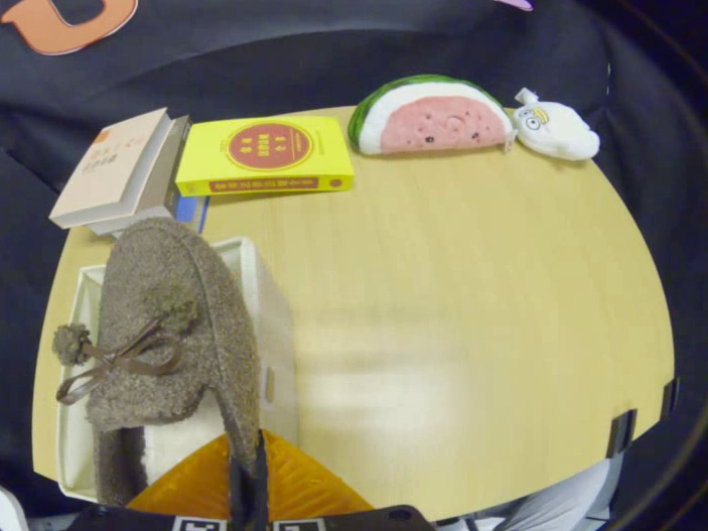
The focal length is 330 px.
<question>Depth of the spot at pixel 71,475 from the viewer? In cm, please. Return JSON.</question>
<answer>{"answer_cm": 13.7}</answer>
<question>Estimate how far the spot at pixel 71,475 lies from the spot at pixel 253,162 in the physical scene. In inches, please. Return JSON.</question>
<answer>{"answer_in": 20.4}</answer>
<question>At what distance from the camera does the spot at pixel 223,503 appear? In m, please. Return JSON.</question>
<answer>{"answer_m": 0.066}</answer>
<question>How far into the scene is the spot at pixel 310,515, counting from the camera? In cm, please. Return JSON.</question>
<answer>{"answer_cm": 6.5}</answer>
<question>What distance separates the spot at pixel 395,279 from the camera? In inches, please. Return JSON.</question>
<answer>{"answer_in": 16.6}</answer>
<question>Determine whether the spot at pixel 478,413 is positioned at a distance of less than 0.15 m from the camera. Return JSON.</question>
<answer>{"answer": false}</answer>
